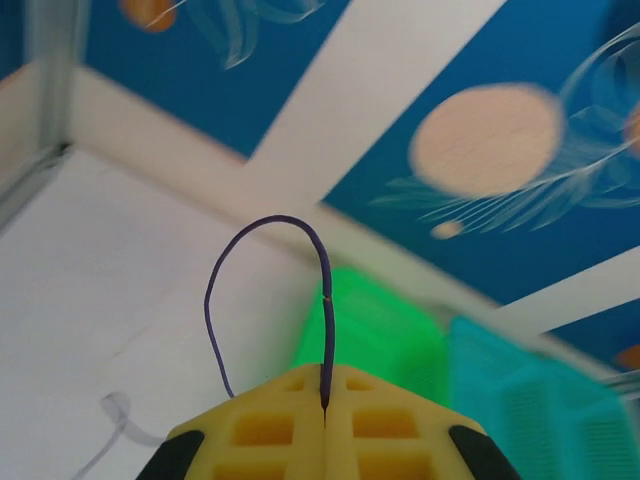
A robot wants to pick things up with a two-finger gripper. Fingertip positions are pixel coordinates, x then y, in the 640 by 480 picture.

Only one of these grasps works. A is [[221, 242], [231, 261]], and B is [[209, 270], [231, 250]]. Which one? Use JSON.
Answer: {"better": "A", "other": "too_narrow"}

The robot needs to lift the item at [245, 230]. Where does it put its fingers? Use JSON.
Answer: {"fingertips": [[212, 253], [227, 267]]}

